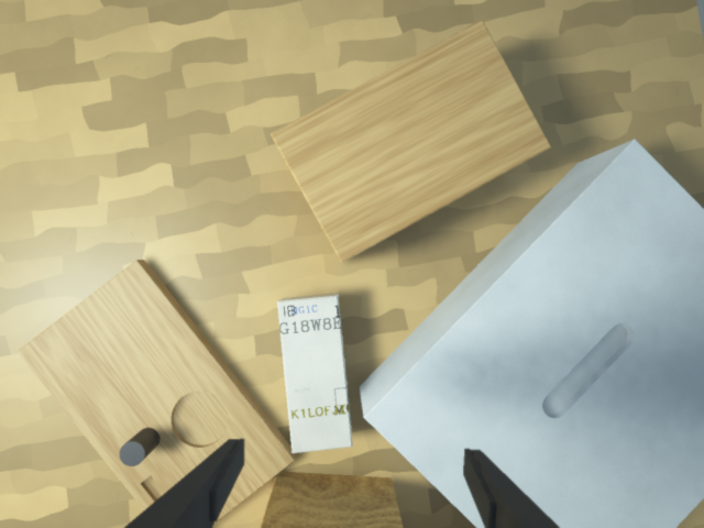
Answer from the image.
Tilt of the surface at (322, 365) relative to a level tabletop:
0°
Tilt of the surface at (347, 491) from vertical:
0°
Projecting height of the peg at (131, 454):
19 mm
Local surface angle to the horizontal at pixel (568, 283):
0°
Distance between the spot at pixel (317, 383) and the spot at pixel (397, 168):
127 mm
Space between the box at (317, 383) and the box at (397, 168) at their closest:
19 mm
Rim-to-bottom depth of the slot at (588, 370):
5 mm
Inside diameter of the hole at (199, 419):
35 mm
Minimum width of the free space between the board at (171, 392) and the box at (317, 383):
7 mm
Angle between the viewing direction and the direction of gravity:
2°
